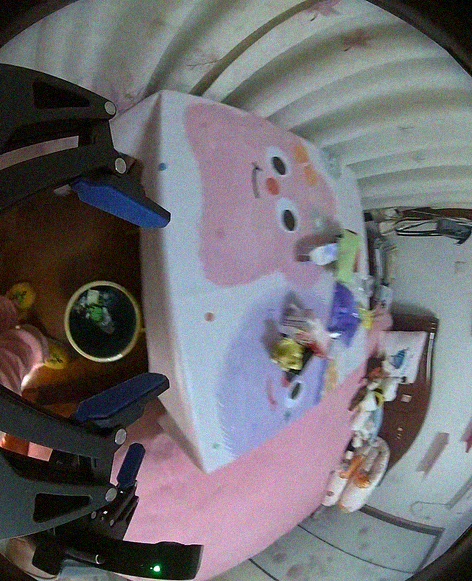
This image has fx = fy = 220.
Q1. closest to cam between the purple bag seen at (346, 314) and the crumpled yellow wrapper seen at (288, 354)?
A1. the crumpled yellow wrapper

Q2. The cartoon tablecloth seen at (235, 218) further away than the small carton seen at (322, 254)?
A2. no

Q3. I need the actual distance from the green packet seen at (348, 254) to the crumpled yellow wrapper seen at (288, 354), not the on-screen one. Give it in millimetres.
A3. about 272 mm

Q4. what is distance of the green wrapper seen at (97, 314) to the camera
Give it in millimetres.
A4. about 730 mm

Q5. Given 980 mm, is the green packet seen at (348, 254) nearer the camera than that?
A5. yes

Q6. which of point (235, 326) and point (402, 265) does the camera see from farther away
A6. point (402, 265)

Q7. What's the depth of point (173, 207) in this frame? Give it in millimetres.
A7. about 284 mm

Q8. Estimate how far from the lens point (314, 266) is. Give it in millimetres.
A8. about 463 mm

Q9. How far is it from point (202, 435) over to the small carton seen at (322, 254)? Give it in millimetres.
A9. about 407 mm

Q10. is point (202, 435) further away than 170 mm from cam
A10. yes

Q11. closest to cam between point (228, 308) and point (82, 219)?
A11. point (228, 308)

